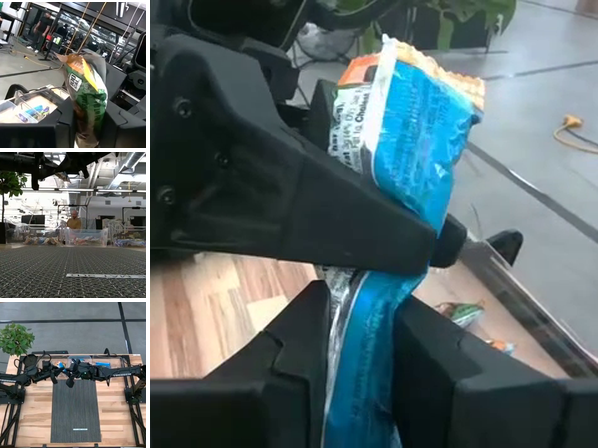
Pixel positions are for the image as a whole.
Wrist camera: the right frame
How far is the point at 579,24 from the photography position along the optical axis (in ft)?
17.047

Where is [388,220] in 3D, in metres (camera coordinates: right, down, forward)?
(0.003, -0.001, 0.093)

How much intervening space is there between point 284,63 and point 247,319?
0.338m

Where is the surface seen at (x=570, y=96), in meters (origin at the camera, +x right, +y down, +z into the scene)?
(1.533, -1.016, 3.473)

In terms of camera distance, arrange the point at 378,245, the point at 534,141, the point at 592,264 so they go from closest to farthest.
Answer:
the point at 378,245 → the point at 592,264 → the point at 534,141

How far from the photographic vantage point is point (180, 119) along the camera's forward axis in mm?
102

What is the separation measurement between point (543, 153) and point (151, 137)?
2.861 meters

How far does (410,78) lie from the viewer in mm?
94

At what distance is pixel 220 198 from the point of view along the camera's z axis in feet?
0.363

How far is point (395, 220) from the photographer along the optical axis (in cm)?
9.2

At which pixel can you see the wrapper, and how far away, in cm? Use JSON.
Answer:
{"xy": [417, 112], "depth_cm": 9.5}

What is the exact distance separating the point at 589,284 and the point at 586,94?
7.541 ft

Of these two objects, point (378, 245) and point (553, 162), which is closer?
point (378, 245)

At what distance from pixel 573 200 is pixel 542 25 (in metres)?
3.731

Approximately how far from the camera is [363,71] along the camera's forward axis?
3.96 inches

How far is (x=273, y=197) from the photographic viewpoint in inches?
4.02

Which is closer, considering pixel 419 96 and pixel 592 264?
pixel 419 96

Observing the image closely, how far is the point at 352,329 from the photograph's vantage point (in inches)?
3.47
